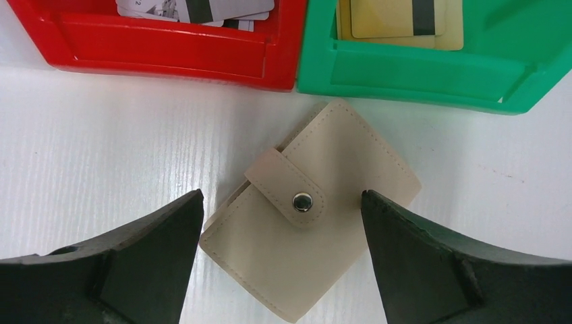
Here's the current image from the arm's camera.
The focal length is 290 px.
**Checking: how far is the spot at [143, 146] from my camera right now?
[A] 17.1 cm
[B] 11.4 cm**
A

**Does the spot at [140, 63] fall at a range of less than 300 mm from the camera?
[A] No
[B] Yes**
B

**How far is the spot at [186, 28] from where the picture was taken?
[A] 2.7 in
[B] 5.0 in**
B

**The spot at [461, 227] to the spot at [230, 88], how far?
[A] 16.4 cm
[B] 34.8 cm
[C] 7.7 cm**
A

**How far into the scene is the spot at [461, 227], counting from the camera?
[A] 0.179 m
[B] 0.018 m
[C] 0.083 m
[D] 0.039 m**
A

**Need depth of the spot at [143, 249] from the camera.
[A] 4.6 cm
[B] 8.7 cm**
B

